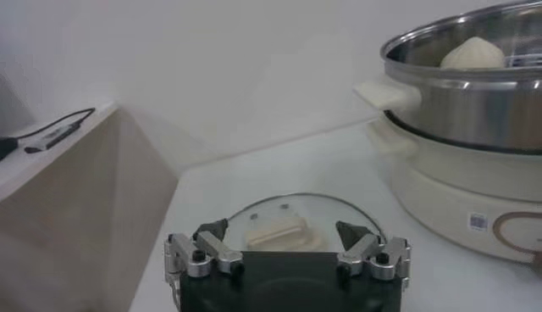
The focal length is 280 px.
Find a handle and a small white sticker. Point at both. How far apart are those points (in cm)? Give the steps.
Handle: pixel (386, 93), depth ≈ 29.2 cm
Small white sticker: pixel (477, 218), depth ≈ 29.3 cm
Gap in the image plane ≈ 16.3 cm
Depth gap = 29.3 − 29.2 = 0.1 cm
Total distance = √(gap in the image plane² + depth gap²) = √(16.3² + 0.1²) = 16.3 cm
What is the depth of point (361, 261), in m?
0.15
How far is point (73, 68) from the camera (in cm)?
57.6
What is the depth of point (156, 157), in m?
0.69
